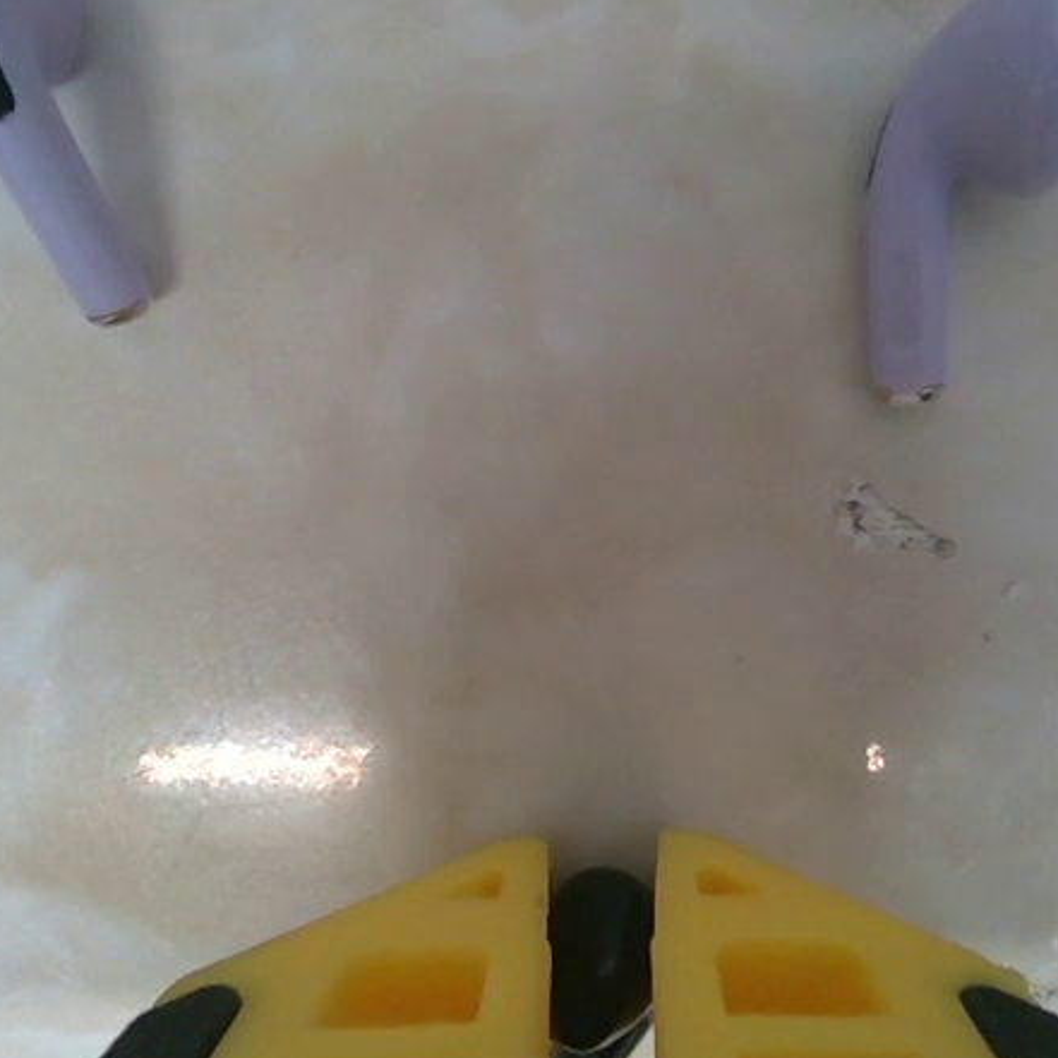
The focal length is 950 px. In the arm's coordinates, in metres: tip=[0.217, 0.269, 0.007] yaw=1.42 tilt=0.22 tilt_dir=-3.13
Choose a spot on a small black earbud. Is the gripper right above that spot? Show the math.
Small black earbud: pixel (600, 951)
Going straight down, the gripper lands at: (604, 884)
Error right in the image: about -0.001 m
Error up in the image: about -0.001 m
Image right, in the arm's axes = (cos(yaw), sin(yaw)) = (cos(1.42), sin(1.42)) = (0.150, 0.989)
Image up, in the arm's axes = (-sin(yaw), cos(yaw)) = (-0.989, 0.150)
Move = error right * image right + error up * image up = -0.001 * (0.150, 0.989) + (-0.001) * (-0.989, 0.150) = (0.001, -0.001) m
New position = tip + move = (0.217, 0.269) + (0.001, -0.001) = (0.218, 0.268) m
Distance to move = sqrt(0.001^2 + (-0.001)^2) = 0.001 m
Lined up (within 0.02 m)? 0.001 < 0.02, so yes
